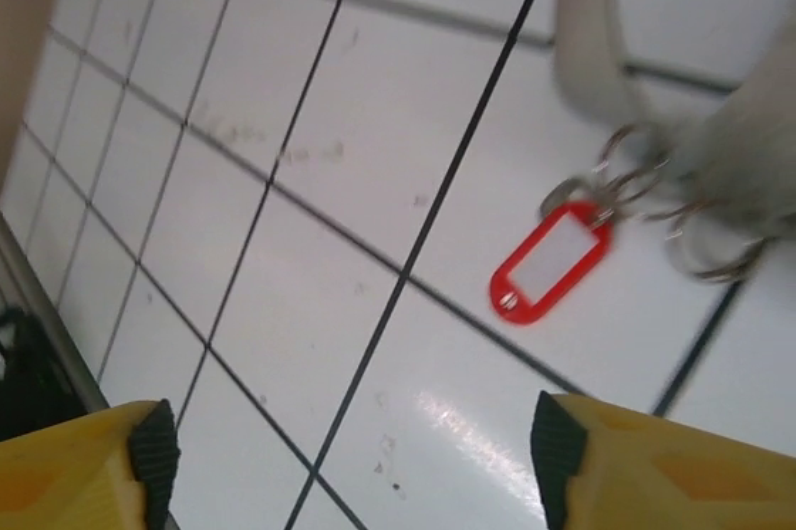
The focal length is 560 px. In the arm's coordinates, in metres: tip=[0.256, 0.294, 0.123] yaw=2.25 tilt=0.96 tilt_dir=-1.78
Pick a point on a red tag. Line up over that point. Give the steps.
Red tag: pixel (553, 262)
Going straight down, the gripper lands at: (595, 385)
Offset right in the image ≈ -0.008 m
Offset up in the image ≈ 0.040 m
Image right, in the arm's axes = (cos(yaw), sin(yaw)) = (cos(2.25), sin(2.25)) = (-0.628, 0.778)
Image up, in the arm's axes = (-sin(yaw), cos(yaw)) = (-0.778, -0.628)
Move = offset right × image right + offset up × image up = -0.008 × (-0.628, 0.778) + 0.040 × (-0.778, -0.628) = (-0.026, -0.031) m
Target = tip + move = (0.256, 0.294) + (-0.026, -0.031) = (0.230, 0.263) m
Length of the move = √((-0.026)² + (-0.031)²) = 0.040 m
Lined up before moving (within 0.02 m)? 0.040 ≥ 0.02, so no
